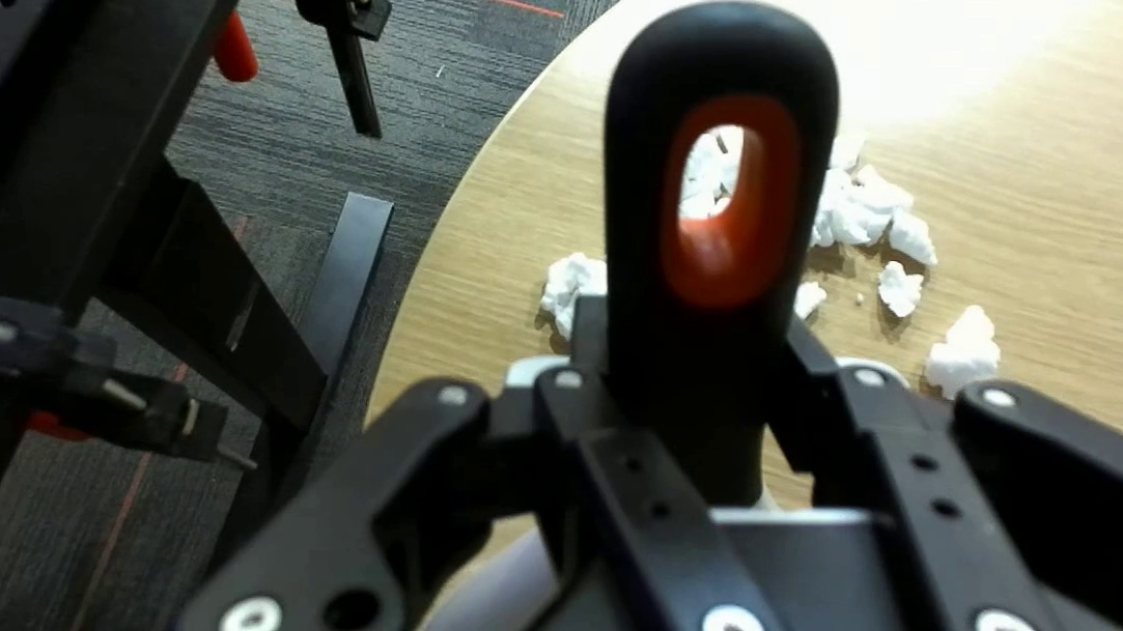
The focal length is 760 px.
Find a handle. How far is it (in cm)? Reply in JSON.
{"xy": [727, 64], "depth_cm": 10.0}
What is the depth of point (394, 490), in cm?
9.7
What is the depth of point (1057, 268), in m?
0.425
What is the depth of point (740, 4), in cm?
10.2
